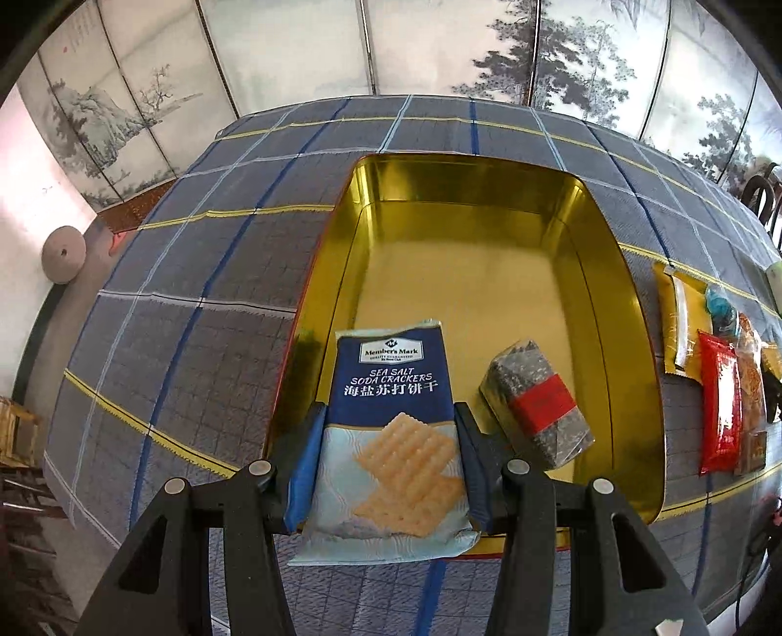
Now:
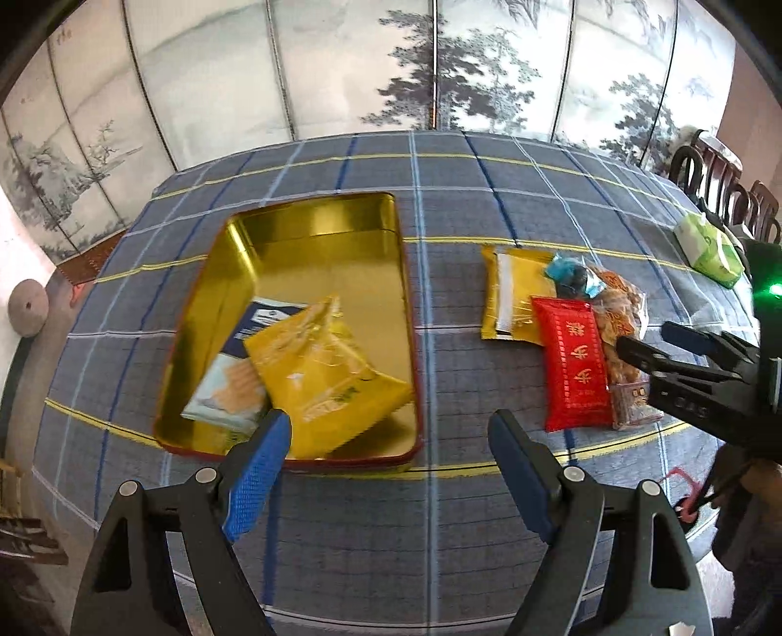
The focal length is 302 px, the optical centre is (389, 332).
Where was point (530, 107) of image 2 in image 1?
[622, 106]
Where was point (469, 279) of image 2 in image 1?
[642, 296]
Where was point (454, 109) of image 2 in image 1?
[550, 94]
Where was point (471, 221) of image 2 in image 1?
[628, 227]
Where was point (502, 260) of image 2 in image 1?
[677, 285]
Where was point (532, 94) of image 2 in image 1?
[626, 94]
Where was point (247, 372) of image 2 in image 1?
hidden
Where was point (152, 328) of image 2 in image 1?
[223, 296]
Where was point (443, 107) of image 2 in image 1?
[539, 90]
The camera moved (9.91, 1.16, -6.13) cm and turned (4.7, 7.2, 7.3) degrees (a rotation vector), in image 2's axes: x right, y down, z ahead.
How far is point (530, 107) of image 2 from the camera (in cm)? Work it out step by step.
Match in image 1: (622, 106)
Lens distortion: too large to triangulate
Estimated depth: about 75.0 cm
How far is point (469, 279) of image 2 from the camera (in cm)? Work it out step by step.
Match in image 1: (642, 296)
Lens distortion: too large to triangulate
Estimated depth: about 26.1 cm
